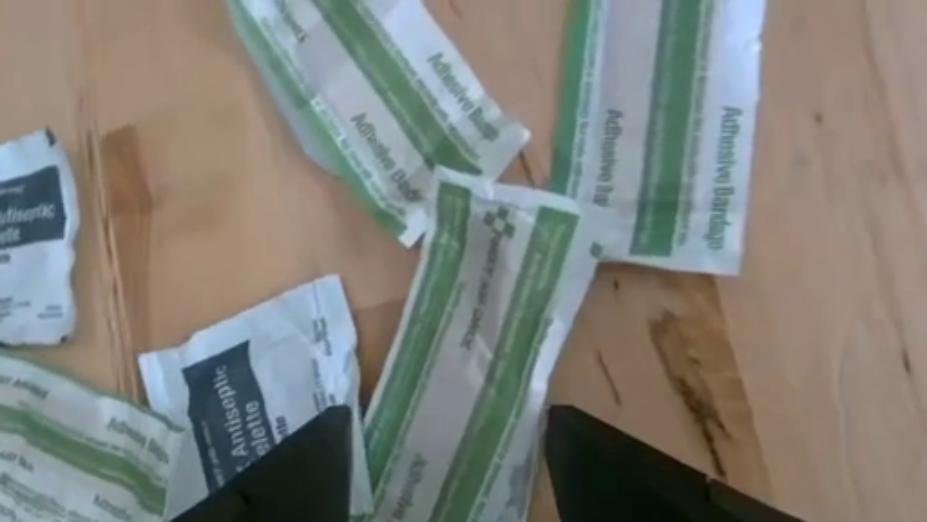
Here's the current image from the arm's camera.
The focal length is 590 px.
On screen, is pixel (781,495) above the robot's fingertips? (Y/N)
N
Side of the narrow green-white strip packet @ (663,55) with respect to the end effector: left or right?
right
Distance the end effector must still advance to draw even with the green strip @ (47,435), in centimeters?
3.4 centimeters
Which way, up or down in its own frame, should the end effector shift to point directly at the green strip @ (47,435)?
down
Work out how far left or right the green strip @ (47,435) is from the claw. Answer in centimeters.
10.2 centimeters left
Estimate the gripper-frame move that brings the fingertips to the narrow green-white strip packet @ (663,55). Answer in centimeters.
3.9 centimeters right / 6.5 centimeters up / 2.5 centimeters forward
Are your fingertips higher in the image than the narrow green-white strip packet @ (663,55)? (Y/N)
N
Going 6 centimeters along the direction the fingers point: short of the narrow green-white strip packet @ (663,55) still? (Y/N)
N
